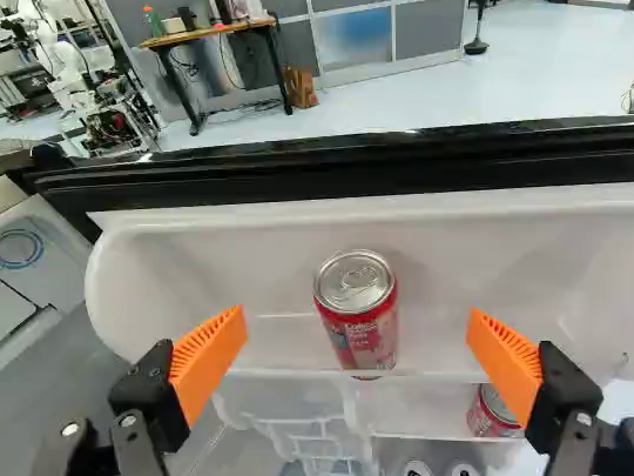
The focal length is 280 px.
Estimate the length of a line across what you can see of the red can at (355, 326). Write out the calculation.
Real size: about 8.9 cm
Edges: (355, 252), (355, 369)
Apparent size = 369 - 252 = 117 px
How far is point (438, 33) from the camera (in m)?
3.002
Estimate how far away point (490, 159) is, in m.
0.156
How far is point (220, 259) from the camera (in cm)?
23.6
